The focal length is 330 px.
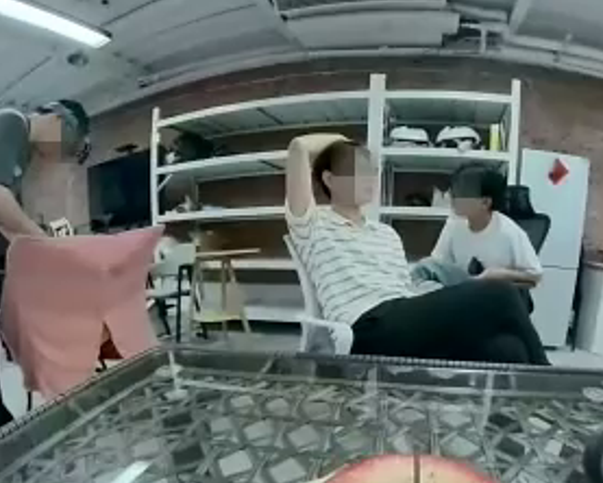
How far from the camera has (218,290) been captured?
3.727m

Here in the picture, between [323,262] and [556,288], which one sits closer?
[323,262]

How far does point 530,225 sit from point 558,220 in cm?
68.0

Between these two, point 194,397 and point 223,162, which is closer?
point 194,397

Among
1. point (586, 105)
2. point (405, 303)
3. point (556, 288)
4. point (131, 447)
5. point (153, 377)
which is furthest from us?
point (586, 105)

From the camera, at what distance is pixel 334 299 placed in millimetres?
1115

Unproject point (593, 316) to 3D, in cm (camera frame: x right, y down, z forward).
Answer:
(236.8, 47.1, 197.6)

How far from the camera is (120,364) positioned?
0.390m

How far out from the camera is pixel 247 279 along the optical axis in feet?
12.131

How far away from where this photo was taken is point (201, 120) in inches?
127.04

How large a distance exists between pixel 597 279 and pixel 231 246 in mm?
3411

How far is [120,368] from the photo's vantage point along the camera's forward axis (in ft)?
1.247

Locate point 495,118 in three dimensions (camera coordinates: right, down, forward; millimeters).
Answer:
(1497, -1123, 2492)

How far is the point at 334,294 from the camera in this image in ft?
3.674

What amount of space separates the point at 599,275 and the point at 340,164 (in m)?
2.367

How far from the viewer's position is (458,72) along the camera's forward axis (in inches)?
115.71

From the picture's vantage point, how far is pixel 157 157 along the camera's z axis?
330.0 centimetres

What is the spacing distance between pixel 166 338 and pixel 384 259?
2.439 metres

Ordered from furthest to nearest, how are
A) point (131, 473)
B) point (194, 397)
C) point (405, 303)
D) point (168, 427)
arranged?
point (405, 303), point (194, 397), point (168, 427), point (131, 473)

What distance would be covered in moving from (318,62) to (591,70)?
2576mm

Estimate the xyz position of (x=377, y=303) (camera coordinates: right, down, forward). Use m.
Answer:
(0.241, 0.195, 1.044)

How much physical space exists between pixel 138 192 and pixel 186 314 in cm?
154.6

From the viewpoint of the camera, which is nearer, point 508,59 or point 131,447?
point 131,447
